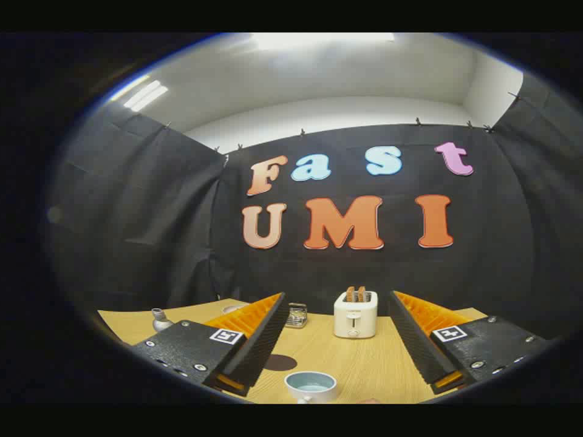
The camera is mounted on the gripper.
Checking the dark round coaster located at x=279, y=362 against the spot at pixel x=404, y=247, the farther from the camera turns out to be the spot at pixel x=404, y=247.
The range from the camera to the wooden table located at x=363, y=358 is 0.371 m.
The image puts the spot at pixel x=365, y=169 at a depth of 0.866 m.
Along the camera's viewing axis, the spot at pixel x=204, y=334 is 0.070 m out.
